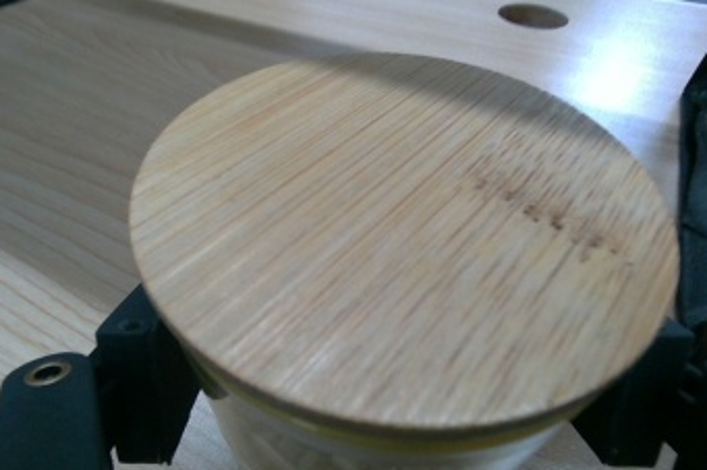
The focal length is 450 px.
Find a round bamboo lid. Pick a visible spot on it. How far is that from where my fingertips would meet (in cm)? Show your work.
Where the fingertips would meet: at (361, 282), depth ≈ 11.2 cm
Round bamboo lid: at (405, 232), depth ≈ 4.6 cm
Ahead = object depth - fingertip depth = 4.6 - 11.2 = -6.6 cm
Right of the fingertips ≈ -0.1 cm
Down from the fingertips ≈ -1.0 cm
Distance = √(ahead² + right² + down²) = √((-6.6)² + (-0.1)² + (-1.0)²) = 6.7 cm
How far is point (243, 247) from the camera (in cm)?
4.4
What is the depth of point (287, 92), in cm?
6.3
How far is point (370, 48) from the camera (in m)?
0.284
